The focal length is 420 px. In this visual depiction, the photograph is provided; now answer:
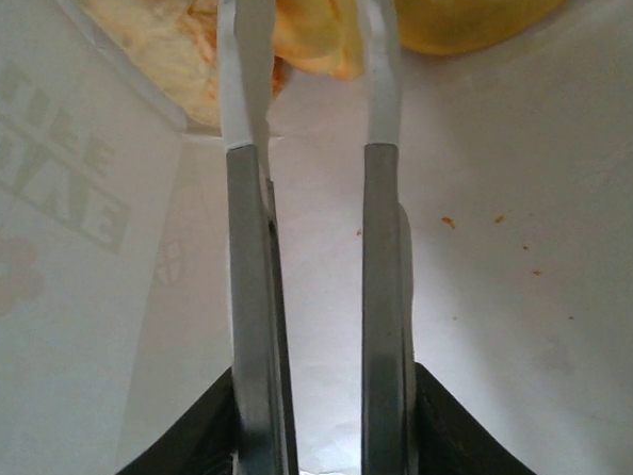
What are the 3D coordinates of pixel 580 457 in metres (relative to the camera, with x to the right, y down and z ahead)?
(0.111, 0.092, 0.172)

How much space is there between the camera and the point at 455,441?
6.2 centimetres

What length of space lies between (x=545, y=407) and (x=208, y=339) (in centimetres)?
16.9

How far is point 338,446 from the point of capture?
0.205 m

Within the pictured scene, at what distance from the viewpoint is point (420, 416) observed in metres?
0.071

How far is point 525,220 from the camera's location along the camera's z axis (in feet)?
0.607

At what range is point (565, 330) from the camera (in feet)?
0.580

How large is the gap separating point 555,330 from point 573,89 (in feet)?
0.347

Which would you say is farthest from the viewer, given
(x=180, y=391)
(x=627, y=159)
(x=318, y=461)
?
(x=180, y=391)

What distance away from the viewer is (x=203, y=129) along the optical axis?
0.241 m

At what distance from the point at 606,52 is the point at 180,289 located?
23.9cm

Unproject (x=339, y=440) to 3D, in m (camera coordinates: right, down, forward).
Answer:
(0.011, 0.101, 0.206)

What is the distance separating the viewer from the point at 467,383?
0.188 m

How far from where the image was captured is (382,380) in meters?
0.072

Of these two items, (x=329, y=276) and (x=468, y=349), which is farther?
(x=329, y=276)

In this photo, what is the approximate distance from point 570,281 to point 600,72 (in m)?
0.092

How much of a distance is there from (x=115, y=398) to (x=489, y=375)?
20.9 cm

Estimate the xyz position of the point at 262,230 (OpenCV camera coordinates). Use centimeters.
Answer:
(-1.0, -0.1, 8.1)

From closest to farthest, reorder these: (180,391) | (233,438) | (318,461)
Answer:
(233,438)
(318,461)
(180,391)

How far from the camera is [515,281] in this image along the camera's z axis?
0.607ft

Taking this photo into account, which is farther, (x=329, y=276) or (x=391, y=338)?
(x=329, y=276)

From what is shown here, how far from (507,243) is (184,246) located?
0.171 meters

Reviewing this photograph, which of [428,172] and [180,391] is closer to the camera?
[428,172]
